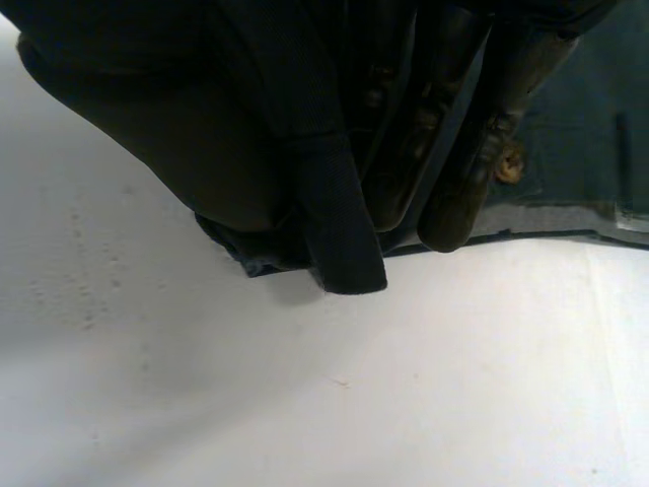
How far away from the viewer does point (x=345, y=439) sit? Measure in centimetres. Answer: about 13.8 centimetres
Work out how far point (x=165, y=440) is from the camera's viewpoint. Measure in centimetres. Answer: about 11.2 centimetres
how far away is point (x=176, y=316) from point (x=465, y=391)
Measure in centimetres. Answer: about 12.2 centimetres
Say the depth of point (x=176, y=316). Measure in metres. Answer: about 0.117 metres
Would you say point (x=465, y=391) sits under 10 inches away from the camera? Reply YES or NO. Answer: YES
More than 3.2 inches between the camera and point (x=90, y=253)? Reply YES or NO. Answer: YES
